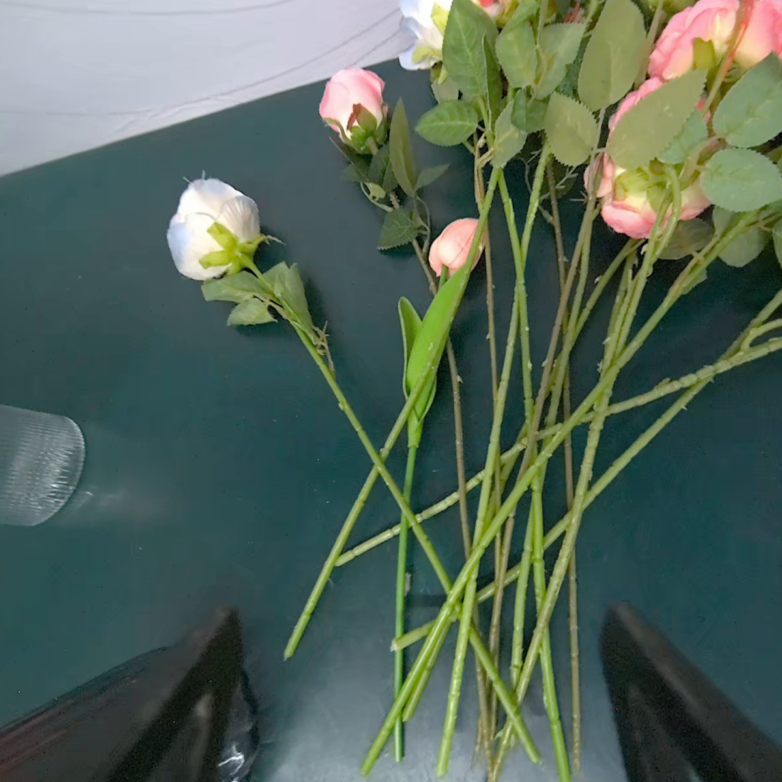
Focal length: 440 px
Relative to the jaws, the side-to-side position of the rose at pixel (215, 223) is 156 mm left.
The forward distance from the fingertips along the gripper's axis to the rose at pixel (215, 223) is 296 mm.
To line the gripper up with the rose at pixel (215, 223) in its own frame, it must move 34 mm up.
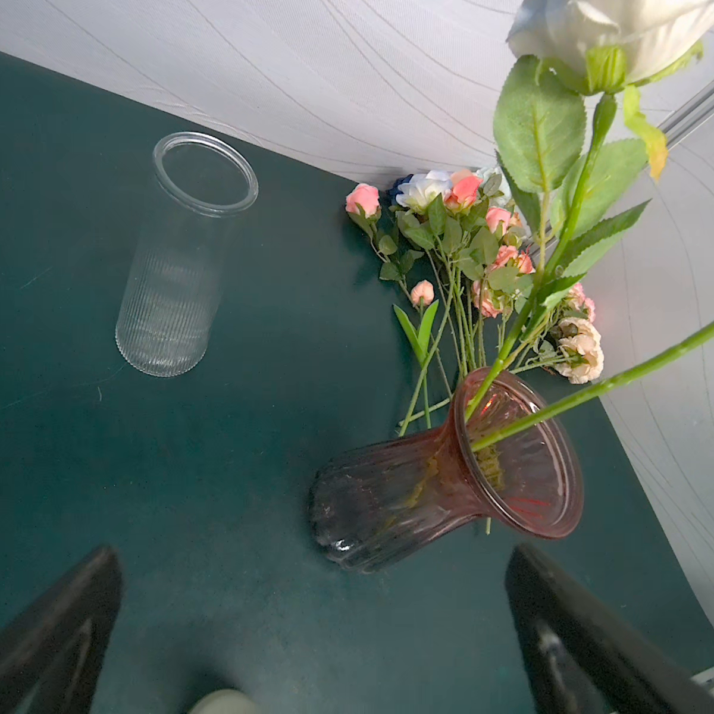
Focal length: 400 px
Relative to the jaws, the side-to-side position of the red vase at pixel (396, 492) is 64 mm right.
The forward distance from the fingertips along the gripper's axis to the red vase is 150 mm.
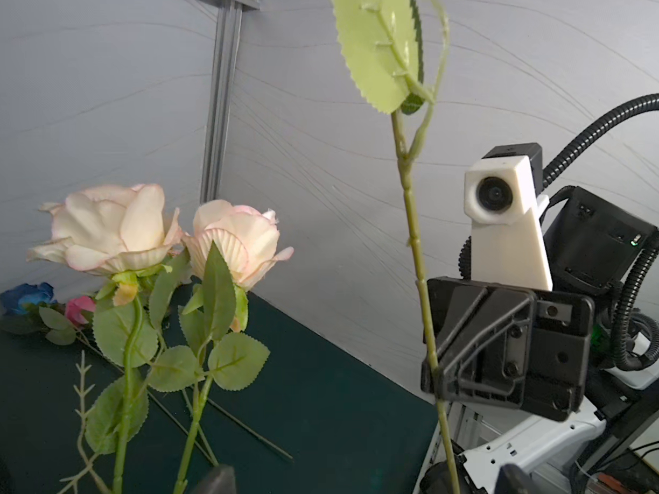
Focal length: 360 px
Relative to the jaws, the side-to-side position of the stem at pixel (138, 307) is 147 mm left.
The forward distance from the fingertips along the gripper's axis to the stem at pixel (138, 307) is 149 mm.
